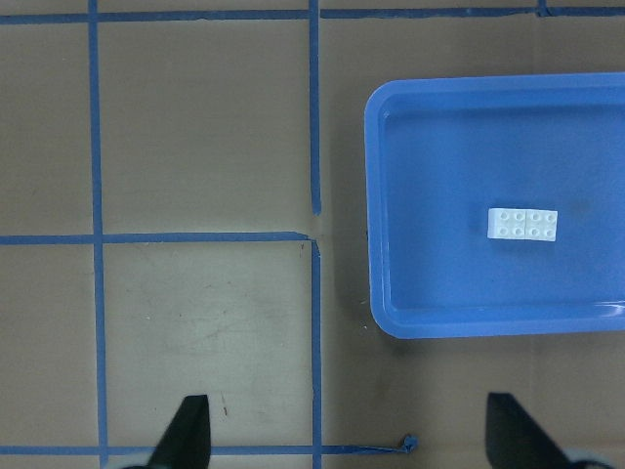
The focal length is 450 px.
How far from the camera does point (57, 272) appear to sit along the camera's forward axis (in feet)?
1.652

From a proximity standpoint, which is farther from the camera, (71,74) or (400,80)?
(71,74)

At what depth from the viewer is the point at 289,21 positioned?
49.2cm

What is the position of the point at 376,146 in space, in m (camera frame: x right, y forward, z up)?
(0.063, 0.464, 0.093)

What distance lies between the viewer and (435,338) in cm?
50.2

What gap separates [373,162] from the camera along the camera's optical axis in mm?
464

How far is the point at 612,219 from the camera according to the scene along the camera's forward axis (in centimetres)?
49.4

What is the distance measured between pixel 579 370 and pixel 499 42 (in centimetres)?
37.1

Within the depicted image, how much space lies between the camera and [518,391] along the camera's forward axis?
0.503 meters

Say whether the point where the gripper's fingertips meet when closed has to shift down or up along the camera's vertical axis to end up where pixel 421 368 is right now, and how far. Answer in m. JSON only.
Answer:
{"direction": "down", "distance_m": 0.090}

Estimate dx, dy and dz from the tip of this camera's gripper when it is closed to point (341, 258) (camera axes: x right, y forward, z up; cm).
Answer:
(1.7, 34.0, 3.3)

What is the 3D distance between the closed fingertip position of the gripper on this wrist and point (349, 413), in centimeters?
37.4

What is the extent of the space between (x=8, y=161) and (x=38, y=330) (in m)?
0.191

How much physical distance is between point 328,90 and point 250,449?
0.409m

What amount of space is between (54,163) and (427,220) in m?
0.416

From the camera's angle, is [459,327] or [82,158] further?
[82,158]

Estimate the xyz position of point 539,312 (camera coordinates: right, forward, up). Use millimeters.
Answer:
(242, 487, -81)

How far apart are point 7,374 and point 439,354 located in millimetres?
486

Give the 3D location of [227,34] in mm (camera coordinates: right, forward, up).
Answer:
(-96, 493, 220)

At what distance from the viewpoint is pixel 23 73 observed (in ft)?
1.628

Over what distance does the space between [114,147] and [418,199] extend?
33.9 centimetres

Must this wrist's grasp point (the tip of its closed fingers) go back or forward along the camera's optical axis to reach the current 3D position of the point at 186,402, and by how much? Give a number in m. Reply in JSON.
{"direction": "back", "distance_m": 0.023}

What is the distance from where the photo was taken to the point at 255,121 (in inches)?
19.53

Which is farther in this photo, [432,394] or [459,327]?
[432,394]

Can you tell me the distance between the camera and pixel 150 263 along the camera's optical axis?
50.2 cm
